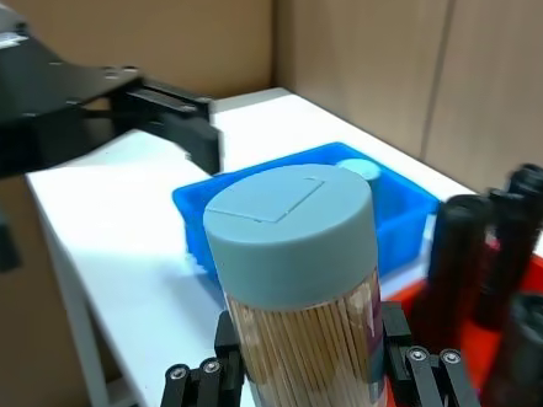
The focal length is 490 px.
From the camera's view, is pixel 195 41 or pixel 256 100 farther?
pixel 256 100

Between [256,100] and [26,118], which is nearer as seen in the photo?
[26,118]

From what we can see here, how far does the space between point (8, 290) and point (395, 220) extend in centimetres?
67.9

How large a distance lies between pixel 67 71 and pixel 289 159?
14.89 inches

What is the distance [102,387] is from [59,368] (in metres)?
0.101

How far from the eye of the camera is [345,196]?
0.127 meters

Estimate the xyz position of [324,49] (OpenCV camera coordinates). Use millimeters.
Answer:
(93, -269, 826)

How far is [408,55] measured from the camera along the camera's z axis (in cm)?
68.0

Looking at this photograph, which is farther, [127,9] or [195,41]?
[195,41]

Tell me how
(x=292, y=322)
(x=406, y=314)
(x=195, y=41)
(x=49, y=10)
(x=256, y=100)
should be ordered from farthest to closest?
(x=256, y=100) → (x=195, y=41) → (x=49, y=10) → (x=406, y=314) → (x=292, y=322)

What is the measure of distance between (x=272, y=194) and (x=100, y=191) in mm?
560

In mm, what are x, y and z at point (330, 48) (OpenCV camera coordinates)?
(102, -267, 813)

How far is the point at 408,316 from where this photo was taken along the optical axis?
396 millimetres

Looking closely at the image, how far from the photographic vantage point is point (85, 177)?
67.2 cm

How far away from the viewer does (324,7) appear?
31.13 inches

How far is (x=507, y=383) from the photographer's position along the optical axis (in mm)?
260

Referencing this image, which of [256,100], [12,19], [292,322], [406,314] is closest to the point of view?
[292,322]

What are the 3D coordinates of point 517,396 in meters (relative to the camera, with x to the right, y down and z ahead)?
(0.131, 0.103, 0.256)

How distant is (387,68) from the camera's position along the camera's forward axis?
72.2cm

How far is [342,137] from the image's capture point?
0.792m

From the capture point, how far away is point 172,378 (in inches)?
5.72

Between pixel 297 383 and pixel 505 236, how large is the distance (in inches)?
12.87

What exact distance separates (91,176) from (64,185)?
0.036 m
